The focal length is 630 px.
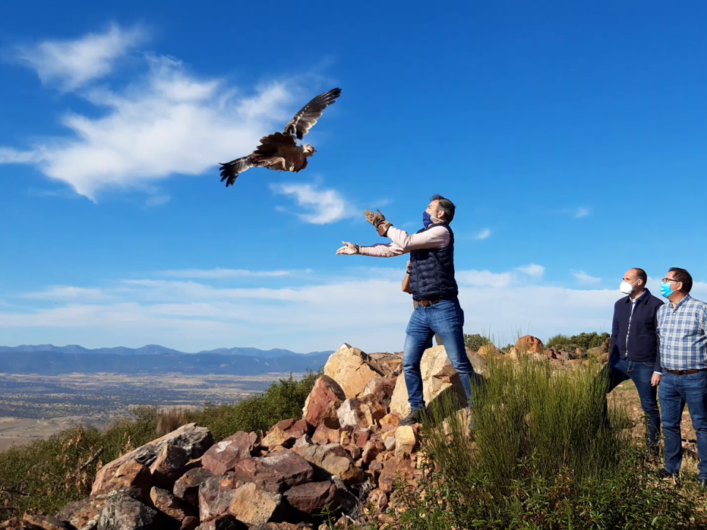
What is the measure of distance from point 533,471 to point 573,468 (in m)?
0.33

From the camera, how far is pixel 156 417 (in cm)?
1335

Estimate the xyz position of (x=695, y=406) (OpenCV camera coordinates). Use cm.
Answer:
(309, 128, 564)

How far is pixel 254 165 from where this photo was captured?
6406 millimetres

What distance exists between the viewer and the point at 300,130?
6.26 m

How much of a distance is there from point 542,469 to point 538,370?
0.93m

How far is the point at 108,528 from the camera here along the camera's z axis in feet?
17.7

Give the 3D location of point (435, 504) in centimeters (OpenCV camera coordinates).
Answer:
(56, 162, 425)

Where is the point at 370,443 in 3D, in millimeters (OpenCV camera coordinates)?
(175, 1771, 6263)

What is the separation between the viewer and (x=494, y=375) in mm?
5241

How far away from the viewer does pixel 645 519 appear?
4033mm

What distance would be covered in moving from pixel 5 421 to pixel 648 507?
3567 inches

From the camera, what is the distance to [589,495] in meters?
4.03

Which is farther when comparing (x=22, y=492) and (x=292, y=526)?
(x=22, y=492)

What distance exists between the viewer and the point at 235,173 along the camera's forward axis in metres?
6.55

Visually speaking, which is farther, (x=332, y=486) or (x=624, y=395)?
(x=624, y=395)

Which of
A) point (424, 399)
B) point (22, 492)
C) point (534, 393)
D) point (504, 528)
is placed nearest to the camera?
point (504, 528)

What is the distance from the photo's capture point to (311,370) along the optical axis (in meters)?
11.6

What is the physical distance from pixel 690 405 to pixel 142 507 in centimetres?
494

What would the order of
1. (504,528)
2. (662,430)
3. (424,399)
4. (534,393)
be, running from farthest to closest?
(424,399) → (662,430) → (534,393) → (504,528)

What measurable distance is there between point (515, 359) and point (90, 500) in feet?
14.2

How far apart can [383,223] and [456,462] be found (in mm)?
2338

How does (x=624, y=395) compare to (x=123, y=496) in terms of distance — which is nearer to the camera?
(x=123, y=496)
